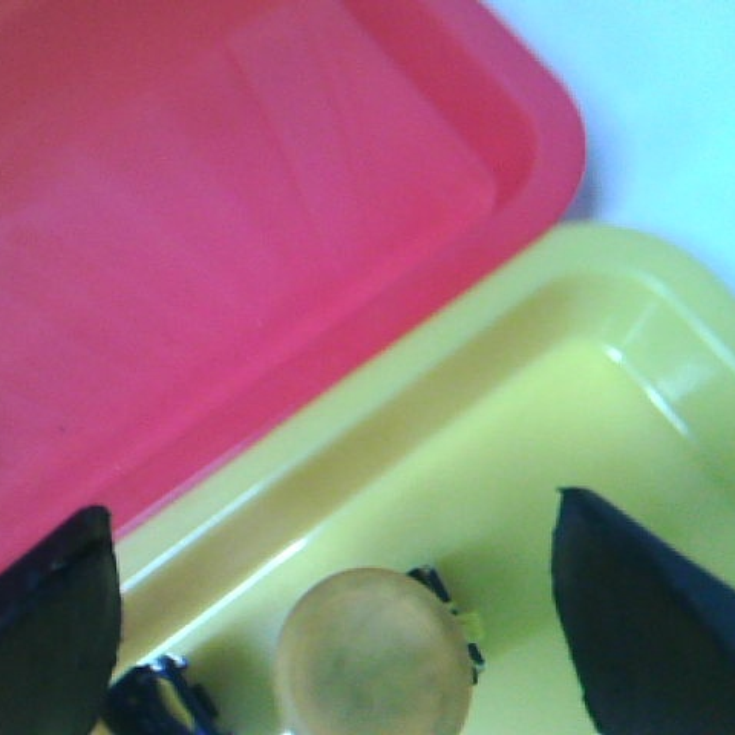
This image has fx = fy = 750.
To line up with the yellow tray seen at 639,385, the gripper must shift right.
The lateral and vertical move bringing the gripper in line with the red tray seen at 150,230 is 6.8 centimetres left and 1.6 centimetres up.
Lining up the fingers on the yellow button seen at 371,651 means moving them 0.5 centimetres right and 3.6 centimetres down.
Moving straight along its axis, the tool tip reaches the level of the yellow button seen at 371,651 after 2.0 centimetres.
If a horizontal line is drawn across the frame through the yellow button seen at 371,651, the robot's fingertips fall above it.
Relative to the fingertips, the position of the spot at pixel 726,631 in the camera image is lower.
